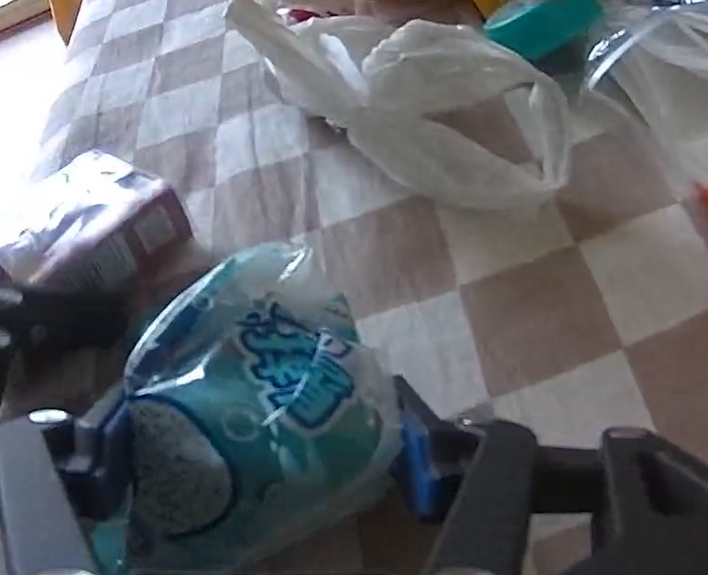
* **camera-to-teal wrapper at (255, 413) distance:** 4.6 in.
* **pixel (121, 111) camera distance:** 11.8 in.
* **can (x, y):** Not in frame.
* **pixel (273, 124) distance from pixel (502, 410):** 6.1 in.
